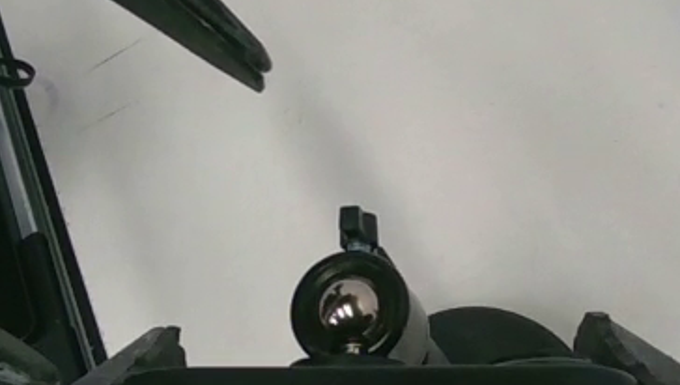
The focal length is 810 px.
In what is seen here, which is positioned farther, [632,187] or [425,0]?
[425,0]

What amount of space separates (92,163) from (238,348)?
0.155 m

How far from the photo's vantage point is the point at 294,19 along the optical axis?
487 mm

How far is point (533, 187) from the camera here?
0.392 metres

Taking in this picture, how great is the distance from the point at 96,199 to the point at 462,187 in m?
0.211

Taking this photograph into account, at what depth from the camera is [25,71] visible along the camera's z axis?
1.738 feet

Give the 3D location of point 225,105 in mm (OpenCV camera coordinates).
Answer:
(-65, -49, 472)

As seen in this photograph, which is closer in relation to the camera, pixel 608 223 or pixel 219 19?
pixel 219 19

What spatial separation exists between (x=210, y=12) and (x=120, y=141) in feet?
1.023

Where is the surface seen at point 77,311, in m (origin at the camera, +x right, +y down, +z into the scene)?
(-0.140, 0.064, 0.438)

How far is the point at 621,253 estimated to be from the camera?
1.198 feet

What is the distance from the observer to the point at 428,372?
0.320 feet

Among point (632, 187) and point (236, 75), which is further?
point (632, 187)

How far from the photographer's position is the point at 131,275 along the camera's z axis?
439 millimetres

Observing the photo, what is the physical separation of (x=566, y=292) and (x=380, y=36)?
0.185m

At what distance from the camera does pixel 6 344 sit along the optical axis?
180mm

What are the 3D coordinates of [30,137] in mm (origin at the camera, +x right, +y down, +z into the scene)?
(-188, -33, 506)

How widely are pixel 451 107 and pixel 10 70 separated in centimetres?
28.9

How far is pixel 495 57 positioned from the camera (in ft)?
1.421

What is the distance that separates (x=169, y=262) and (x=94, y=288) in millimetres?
45

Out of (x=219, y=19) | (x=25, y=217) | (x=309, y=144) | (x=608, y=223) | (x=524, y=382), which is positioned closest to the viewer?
(x=524, y=382)

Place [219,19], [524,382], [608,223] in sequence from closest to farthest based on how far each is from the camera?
[524,382] → [219,19] → [608,223]

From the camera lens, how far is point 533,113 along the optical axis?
1.350 feet
